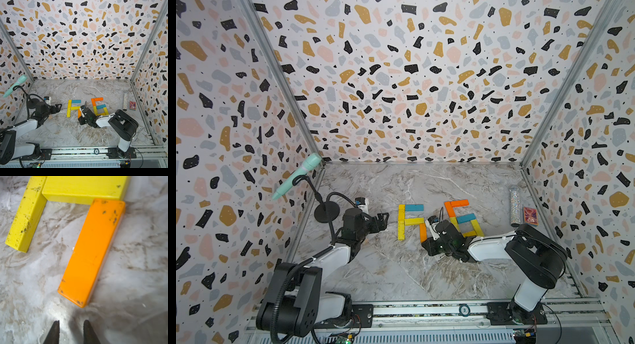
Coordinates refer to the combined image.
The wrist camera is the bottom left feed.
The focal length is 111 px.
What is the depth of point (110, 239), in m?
0.088
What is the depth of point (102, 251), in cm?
8.8
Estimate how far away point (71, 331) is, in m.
0.103
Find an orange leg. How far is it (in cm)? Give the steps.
Position in the image: (92, 252)
Edges: (71, 301), (111, 200)
Size in pixels = sqrt((111 - 71)**2 + (301 - 200)**2) = 109 px
True size ~ 8.5 cm
Distance = focal length * true size / size in pixels = 111 * 8.5 / 109 = 8.7 cm
